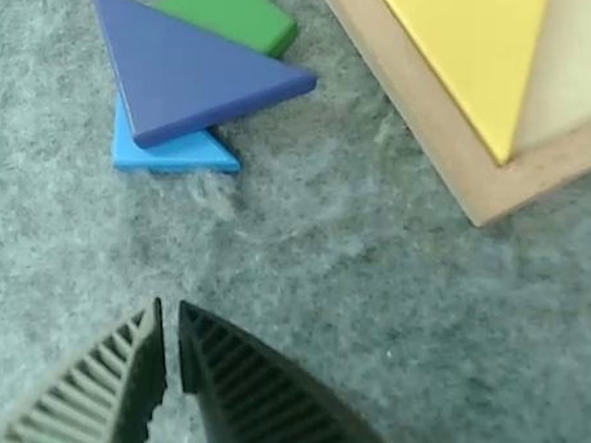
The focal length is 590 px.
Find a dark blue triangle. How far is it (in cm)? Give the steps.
Location: (187, 77)
Endpoints: (160, 143), (206, 31)
Size in pixels = √((206 - 160)² + (143 - 31)²) = 121 px
True size ≈ 2.9 cm
Depth = focal length · true size / size in pixels = 590 · 2.9 / 121 = 14.1 cm
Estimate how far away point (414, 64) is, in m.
0.149
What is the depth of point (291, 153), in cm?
15.2
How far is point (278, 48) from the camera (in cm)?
15.6
